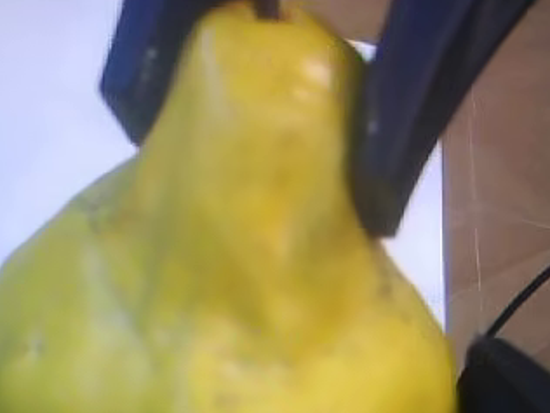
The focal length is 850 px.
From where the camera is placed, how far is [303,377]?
96mm

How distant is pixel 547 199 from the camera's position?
1.692m

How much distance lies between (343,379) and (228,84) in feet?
0.116

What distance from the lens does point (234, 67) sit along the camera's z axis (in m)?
0.096

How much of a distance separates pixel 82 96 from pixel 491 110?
1.396 metres

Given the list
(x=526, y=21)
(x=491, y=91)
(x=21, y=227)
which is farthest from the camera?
(x=526, y=21)

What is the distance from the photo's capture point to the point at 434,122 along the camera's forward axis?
10.0 centimetres

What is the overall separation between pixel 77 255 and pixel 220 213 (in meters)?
0.020

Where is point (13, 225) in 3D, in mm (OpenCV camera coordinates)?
(-151, 11, 482)

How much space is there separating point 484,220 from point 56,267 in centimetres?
155.5

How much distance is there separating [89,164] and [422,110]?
1.485 feet

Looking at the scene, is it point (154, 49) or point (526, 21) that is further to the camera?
point (526, 21)

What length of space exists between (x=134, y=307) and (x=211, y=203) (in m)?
0.015

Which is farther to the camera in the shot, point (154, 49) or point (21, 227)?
point (21, 227)

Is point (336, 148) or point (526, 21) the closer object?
point (336, 148)

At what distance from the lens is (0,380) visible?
10.0 cm

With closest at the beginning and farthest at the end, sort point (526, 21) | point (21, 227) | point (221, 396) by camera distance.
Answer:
point (221, 396) → point (21, 227) → point (526, 21)

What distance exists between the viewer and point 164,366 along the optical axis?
0.094 meters

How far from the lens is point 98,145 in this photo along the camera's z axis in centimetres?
54.4

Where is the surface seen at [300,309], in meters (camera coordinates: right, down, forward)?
(0.003, 0.011, 0.097)

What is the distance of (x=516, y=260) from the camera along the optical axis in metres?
1.558

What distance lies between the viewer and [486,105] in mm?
1844

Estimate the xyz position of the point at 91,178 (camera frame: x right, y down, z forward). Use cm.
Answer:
(-11.4, -1.7, 52.2)
